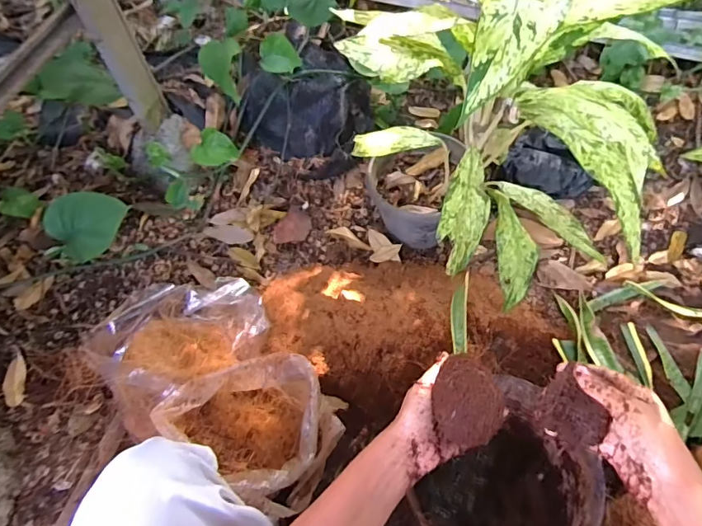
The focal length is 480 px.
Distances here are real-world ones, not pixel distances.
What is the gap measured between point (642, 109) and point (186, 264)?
0.966m

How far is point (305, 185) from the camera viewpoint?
116.0 cm

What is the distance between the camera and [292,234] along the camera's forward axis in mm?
1131

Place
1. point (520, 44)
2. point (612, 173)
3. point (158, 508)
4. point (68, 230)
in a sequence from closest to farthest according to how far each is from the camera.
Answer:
1. point (158, 508)
2. point (520, 44)
3. point (612, 173)
4. point (68, 230)

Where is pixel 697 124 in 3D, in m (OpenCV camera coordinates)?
(0.816, -0.325, 1.124)

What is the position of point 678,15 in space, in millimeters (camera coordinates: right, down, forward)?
(855, -647, 1246)

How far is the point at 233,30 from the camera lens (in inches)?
50.20

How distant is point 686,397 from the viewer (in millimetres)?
858

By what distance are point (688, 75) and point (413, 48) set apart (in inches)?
35.57

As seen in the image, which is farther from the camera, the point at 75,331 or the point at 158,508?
the point at 75,331

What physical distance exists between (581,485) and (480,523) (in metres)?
0.171

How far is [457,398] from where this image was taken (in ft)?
1.444

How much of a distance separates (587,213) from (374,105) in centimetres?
57.2

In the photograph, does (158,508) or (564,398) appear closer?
(158,508)

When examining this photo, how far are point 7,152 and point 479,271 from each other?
1.228 meters

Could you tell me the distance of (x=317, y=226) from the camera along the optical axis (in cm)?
114.2

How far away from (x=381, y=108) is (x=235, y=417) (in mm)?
822

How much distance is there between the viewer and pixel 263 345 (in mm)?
952

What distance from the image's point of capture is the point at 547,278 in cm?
105.0

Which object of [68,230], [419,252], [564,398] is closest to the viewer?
[564,398]

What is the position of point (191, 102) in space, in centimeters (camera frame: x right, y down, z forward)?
(-38.5, -38.8, 115.5)

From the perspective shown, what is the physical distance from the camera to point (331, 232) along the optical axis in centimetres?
113.0

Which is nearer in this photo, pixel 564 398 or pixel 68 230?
pixel 564 398
